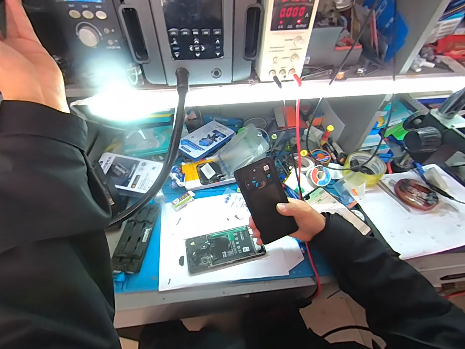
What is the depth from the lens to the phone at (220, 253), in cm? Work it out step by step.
Opposite edges: (187, 264), (264, 247)
Real span parallel to the image plane ≈ 17.2 cm
Span in the image = √((264 − 187)² + (264 − 247)²) = 79 px
Focal length ≈ 210 px
Depth = focal length × real span ÷ span in the image = 210 × 17.2 ÷ 79 = 45.7 cm
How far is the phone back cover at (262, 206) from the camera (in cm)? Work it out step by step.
Opposite edges: (251, 163), (282, 237)
Real span parallel to the image plane ≈ 14.8 cm
Span in the image = √((282 − 251)² + (237 − 163)²) = 80 px
Depth = focal length × real span ÷ span in the image = 210 × 14.8 ÷ 80 = 38.9 cm
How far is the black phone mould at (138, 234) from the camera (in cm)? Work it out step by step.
Opposite edges: (150, 203), (127, 273)
Real span parallel to the image plane ≈ 16.3 cm
Span in the image = √((150 − 127)² + (273 − 203)²) = 74 px
Depth = focal length × real span ÷ span in the image = 210 × 16.3 ÷ 74 = 46.3 cm
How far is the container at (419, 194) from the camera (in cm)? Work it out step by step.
Opposite edges: (397, 181), (434, 207)
Real span parallel to the image plane ≈ 11.3 cm
Span in the image = √((434 − 397)² + (207 − 181)²) = 45 px
Depth = focal length × real span ÷ span in the image = 210 × 11.3 ÷ 45 = 52.7 cm
